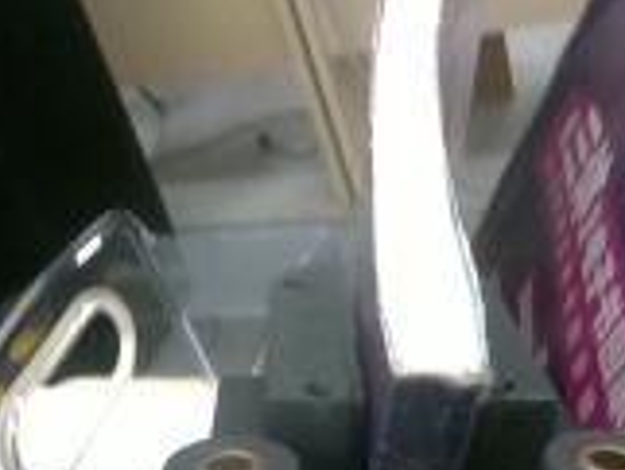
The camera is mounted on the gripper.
Query: Next: the spot at <172, 102> or the spot at <296, 460>, which is closer to the camera?
Result: The spot at <296, 460>
Query: What is the distance between the camera and the spot at <56, 359>? A rough figure will do.
Result: 1 ft
Query: What's the z-distance of the spot at <122, 188> from the camera? A rough figure will do.
Result: 5 ft
